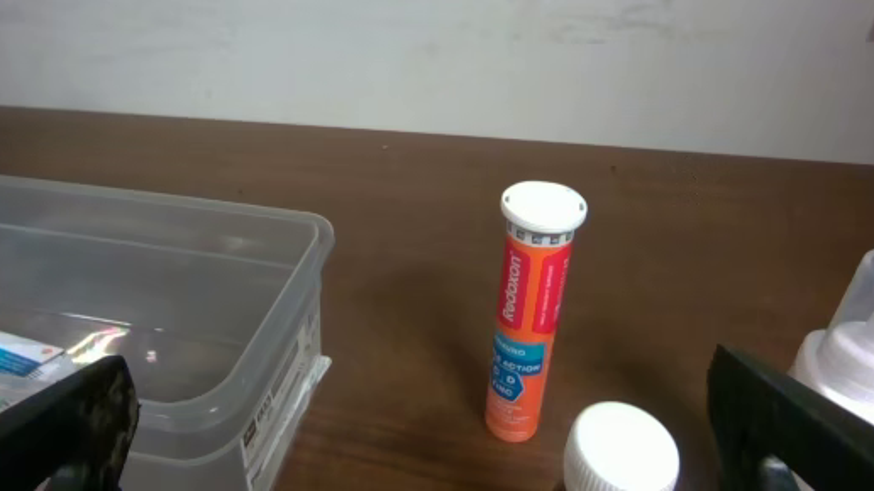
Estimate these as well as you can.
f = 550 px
<question>Suppose a bug flipped the camera feed horizontally. Would the white bottle at (869,361) then show up to the left or right of the white cap at (620,456)?</question>
<answer>left</answer>
<question>If this photo were rotated a quarter turn anticlockwise, which part would the white cap at (620,456) end up in, top or bottom?</question>
<answer>top</answer>
<question>Which way should I slide the picture under the crop box to centre the white bottle at (869,361), left or right?</question>
<answer>left</answer>
<question>If the image is covered over from the bottom upward, is the white bottle at (869,361) hidden before the white cap at (620,456)?</question>
<answer>no</answer>
